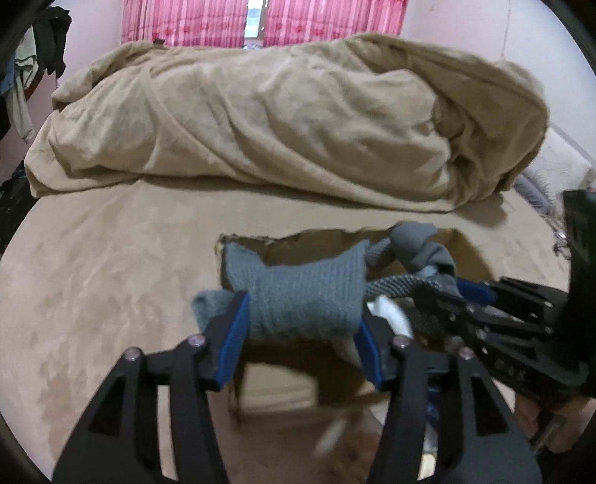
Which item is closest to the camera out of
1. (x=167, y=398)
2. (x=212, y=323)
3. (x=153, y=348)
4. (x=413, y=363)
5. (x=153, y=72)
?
(x=413, y=363)

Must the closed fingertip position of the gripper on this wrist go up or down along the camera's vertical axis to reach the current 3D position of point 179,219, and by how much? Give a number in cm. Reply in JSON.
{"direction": "up", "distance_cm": 6.1}

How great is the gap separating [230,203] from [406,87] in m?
0.320

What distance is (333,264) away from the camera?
0.361ft

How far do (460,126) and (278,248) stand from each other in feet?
1.362

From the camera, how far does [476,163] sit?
0.338 metres

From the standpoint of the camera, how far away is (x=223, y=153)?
271 mm

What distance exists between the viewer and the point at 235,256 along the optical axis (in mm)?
141

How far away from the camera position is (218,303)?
4.12 inches

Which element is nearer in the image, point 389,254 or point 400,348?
point 400,348

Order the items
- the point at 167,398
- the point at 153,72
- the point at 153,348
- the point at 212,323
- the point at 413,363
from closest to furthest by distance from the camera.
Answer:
the point at 413,363, the point at 212,323, the point at 167,398, the point at 153,348, the point at 153,72

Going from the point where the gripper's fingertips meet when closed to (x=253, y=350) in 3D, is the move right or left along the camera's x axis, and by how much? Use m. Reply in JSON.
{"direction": "left", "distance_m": 0.033}

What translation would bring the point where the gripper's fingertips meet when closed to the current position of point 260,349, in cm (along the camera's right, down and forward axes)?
(-2.8, 5.0, 3.3)

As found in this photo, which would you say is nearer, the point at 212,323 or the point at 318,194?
the point at 212,323

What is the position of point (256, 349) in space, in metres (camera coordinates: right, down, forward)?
(-0.031, 0.084, 0.163)

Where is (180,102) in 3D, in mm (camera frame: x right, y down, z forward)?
(-156, -188, 238)

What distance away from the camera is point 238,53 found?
1.269 feet

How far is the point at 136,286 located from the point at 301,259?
0.163 m

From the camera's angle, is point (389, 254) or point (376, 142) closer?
point (389, 254)

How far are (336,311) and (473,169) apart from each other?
491 mm

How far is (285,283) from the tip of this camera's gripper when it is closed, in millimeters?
25

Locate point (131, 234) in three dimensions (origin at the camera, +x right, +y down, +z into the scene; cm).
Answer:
(-19.7, -0.8, 22.3)

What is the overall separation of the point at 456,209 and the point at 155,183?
574mm

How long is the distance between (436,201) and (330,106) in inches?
10.33

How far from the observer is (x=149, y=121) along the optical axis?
0.768 ft

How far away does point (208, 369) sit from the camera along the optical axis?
6.6 cm

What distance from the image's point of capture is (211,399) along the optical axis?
0.421ft
